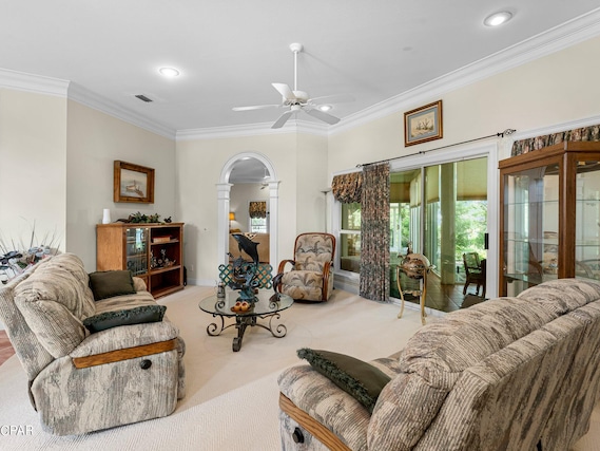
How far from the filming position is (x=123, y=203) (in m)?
4.83

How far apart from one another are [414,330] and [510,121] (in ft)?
8.20

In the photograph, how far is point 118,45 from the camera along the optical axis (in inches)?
121

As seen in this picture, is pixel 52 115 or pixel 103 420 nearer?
pixel 103 420

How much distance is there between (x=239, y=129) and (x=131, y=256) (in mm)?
2844

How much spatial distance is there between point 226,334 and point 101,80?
3403 millimetres

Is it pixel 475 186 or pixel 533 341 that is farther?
pixel 475 186

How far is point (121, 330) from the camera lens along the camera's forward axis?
1957 mm

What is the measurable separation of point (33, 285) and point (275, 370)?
1853 mm

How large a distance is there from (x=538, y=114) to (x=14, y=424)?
4865mm

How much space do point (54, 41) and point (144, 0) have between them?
127 centimetres

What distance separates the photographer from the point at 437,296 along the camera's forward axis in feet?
14.5

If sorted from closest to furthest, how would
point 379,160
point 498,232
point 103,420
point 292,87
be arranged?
point 103,420 < point 498,232 < point 292,87 < point 379,160

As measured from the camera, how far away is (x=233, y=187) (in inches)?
449

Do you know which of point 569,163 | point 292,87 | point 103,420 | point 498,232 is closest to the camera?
point 103,420

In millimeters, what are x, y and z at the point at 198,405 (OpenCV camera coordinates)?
(-714, 1262, 2193)

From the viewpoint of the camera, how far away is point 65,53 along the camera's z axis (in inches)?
125

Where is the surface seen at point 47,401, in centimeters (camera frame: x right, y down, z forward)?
(-145, 101, 178)

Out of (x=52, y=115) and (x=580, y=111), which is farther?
(x=52, y=115)

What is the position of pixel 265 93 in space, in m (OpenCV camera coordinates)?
(-0.48, -1.79, 4.26)

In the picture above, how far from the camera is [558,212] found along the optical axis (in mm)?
2472

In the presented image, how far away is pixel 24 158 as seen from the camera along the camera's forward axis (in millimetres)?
3650

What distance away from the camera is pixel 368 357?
2967mm
